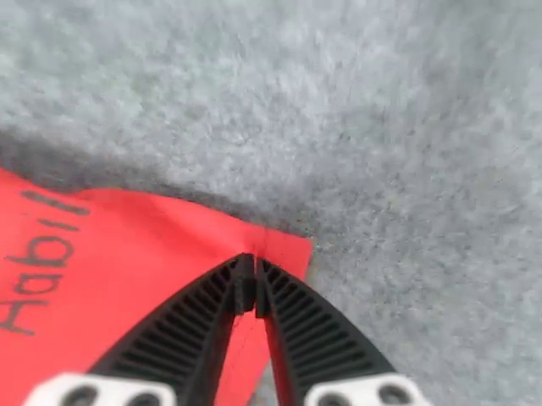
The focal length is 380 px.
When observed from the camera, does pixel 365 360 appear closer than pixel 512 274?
Yes

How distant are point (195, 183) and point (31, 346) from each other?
7.8 centimetres

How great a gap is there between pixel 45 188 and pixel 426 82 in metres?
0.14

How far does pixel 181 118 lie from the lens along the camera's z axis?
0.439 ft

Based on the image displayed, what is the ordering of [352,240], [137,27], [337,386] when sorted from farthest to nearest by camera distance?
[352,240]
[137,27]
[337,386]

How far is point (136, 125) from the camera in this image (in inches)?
5.21

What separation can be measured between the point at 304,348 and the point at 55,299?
92mm

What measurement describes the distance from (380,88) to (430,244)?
0.216 ft

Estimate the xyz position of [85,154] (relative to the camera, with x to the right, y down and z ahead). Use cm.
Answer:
(-6.7, -1.7, 13.2)

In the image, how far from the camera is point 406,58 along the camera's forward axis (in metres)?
0.14

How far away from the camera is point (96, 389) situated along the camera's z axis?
0.229ft

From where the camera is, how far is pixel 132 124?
13.2 cm

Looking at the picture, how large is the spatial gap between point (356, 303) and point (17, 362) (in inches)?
4.91

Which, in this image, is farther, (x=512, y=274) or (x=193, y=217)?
(x=512, y=274)

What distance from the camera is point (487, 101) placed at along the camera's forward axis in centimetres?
14.8

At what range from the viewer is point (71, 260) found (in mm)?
129

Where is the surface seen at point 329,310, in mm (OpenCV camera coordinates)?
(13, 28, 100)

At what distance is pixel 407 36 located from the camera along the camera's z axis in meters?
0.14

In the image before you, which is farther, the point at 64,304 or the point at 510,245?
the point at 510,245

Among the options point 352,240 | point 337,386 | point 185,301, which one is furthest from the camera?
point 352,240

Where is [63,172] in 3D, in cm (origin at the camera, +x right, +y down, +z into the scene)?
(-7.5, -1.1, 13.2)

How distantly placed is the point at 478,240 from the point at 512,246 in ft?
0.05

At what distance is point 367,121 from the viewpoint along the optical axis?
0.14 meters
